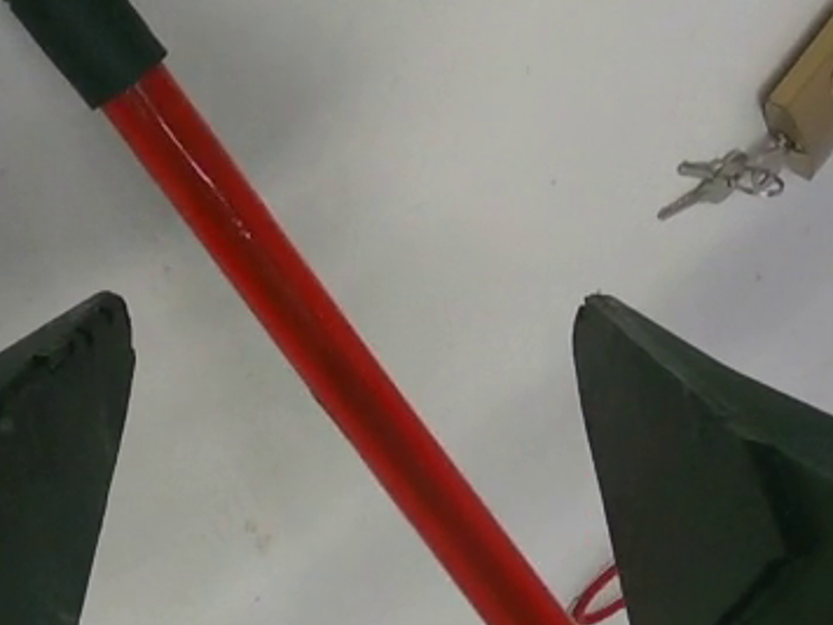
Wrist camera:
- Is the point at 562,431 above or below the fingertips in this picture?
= below
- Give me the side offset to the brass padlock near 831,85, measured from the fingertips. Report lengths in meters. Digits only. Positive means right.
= 0.171
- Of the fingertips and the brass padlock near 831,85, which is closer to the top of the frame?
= the brass padlock near 831,85
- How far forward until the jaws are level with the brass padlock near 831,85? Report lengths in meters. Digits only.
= 0.161
